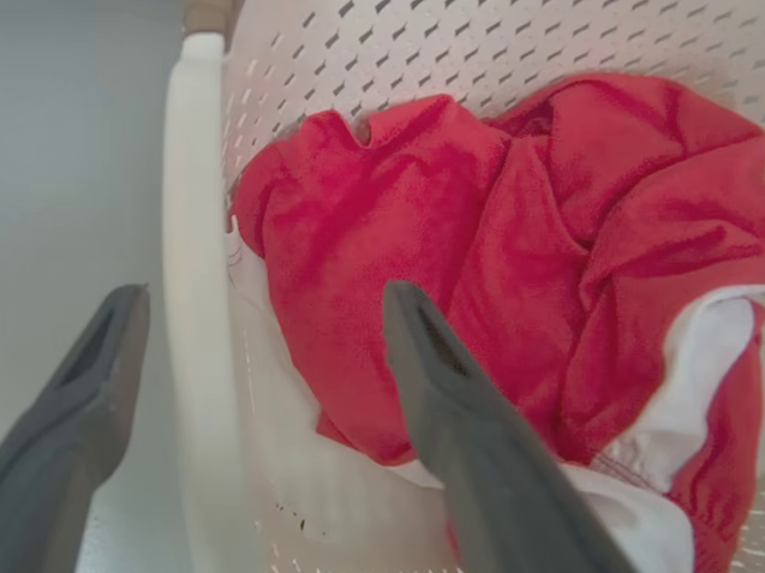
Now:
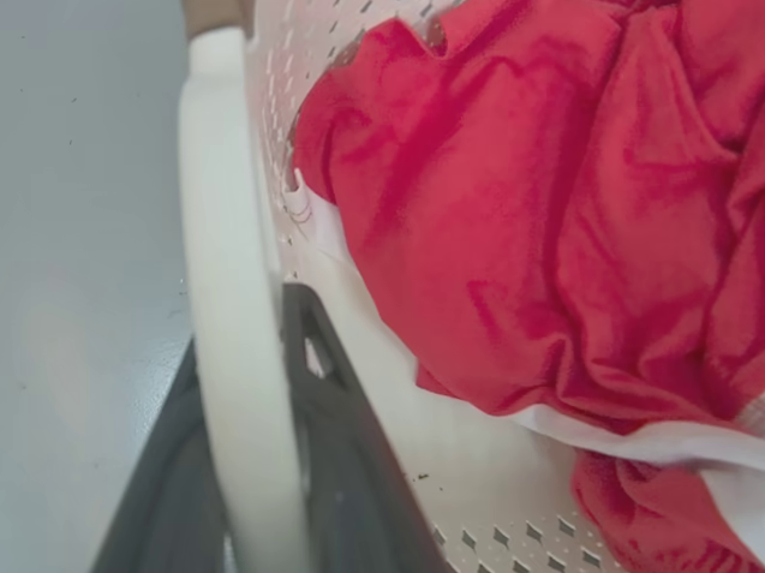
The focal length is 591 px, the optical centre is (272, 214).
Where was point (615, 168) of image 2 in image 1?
moved
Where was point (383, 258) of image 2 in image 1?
moved
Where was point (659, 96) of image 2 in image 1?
moved
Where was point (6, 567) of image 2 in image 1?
out of view
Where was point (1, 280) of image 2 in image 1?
out of view
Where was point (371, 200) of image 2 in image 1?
moved
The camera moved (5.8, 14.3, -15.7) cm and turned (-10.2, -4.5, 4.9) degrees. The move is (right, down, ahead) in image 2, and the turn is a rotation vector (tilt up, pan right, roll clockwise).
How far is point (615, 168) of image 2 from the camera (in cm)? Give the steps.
Match in image 1: it moved, so can't triangulate
Depth by eye ≈ 20.2 cm
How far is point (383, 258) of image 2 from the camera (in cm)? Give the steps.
Match in image 1: it moved, so can't triangulate
Depth by eye ≈ 20.7 cm
